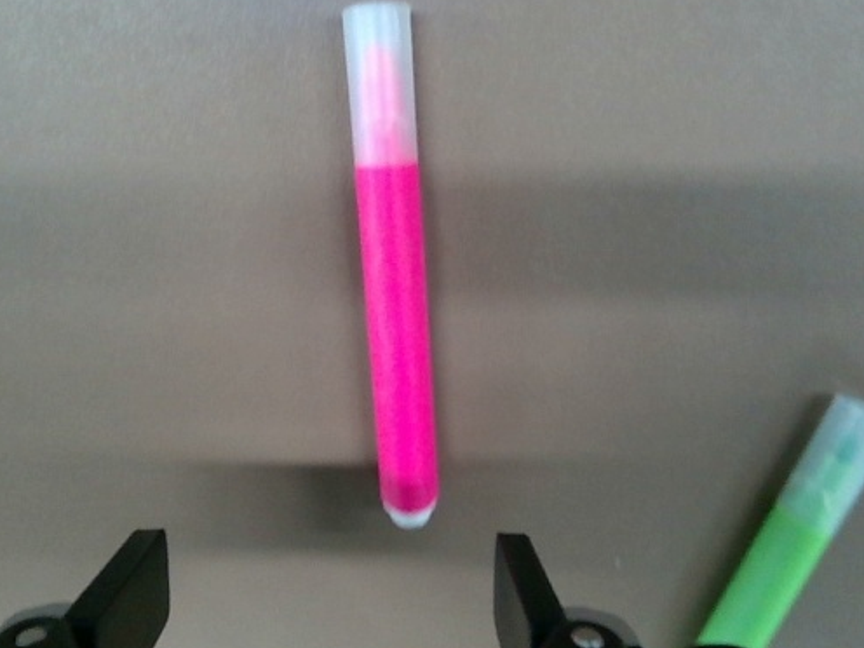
1. Which horizontal direction in the frame leads the pink pen at (375, 28) to the green pen at (856, 432)?
right
2. If the pink pen at (375, 28) were slid to the green pen at (856, 432), which way would it move in the image, down or up?
down
